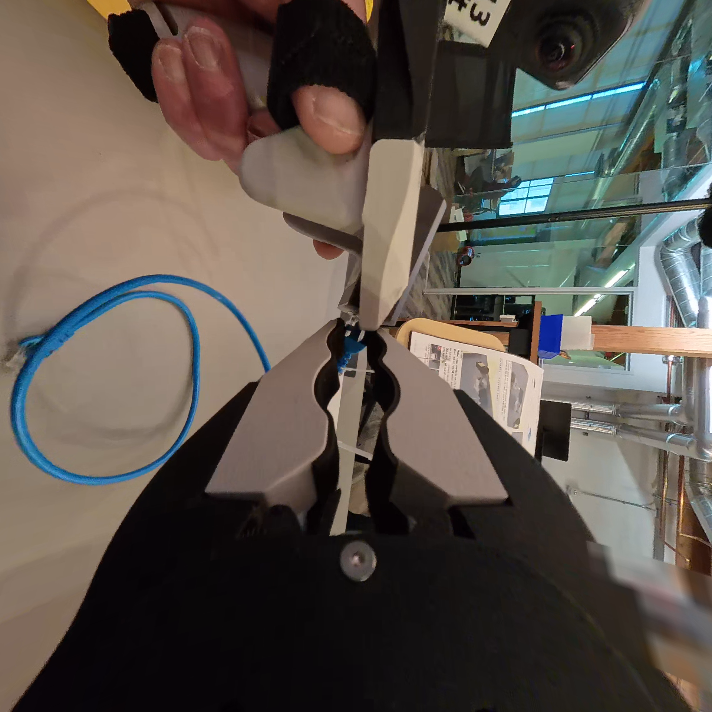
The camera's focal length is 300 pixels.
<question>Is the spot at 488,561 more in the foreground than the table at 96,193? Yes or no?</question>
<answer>yes</answer>
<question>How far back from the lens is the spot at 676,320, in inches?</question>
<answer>roughly 124.0 inches</answer>
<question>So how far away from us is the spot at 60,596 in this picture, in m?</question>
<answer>roughly 0.236 meters</answer>
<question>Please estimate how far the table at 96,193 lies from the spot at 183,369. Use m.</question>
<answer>roughly 0.165 meters</answer>
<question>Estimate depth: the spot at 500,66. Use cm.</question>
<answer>roughly 110.8 centimeters</answer>
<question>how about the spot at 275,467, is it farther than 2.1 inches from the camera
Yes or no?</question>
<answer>yes</answer>
